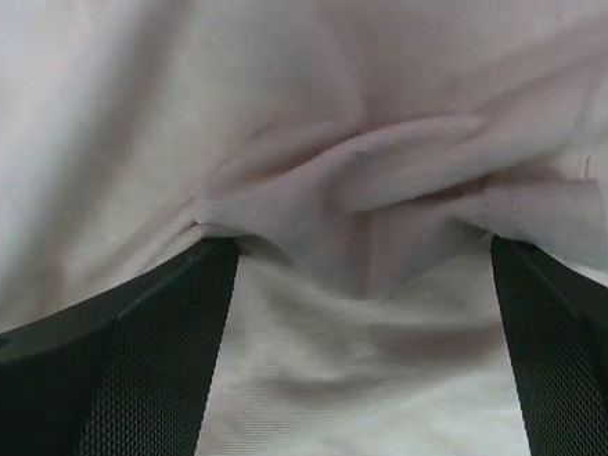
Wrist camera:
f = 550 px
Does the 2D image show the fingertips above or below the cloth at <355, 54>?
below
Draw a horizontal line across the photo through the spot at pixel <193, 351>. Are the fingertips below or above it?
above
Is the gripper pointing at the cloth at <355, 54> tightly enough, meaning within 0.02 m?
no
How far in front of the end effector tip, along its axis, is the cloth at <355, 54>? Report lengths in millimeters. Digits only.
25
